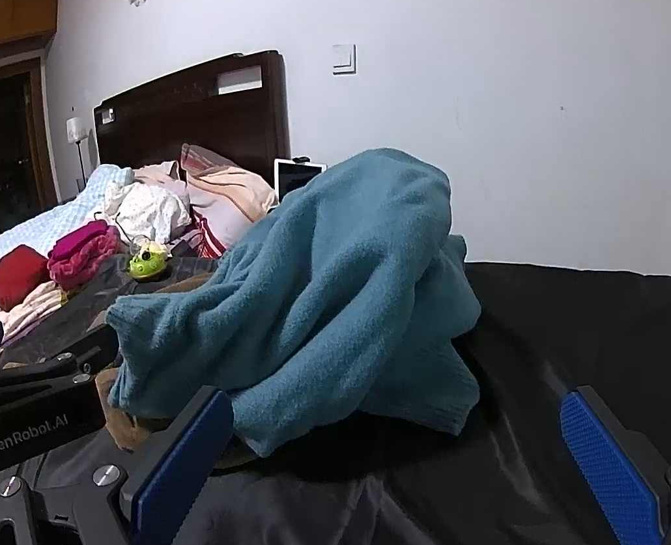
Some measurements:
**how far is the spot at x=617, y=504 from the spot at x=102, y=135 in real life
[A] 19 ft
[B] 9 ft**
B

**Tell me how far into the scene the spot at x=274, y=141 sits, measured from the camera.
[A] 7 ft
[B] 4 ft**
B

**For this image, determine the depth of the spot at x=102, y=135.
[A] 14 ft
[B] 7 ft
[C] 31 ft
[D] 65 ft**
B

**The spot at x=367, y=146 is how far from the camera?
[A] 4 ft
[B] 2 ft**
A

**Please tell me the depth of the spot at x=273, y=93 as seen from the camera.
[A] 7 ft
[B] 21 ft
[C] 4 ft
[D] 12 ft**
C

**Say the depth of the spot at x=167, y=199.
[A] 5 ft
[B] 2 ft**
A

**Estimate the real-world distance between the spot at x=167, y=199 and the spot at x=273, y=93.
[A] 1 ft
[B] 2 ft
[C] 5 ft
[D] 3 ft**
B

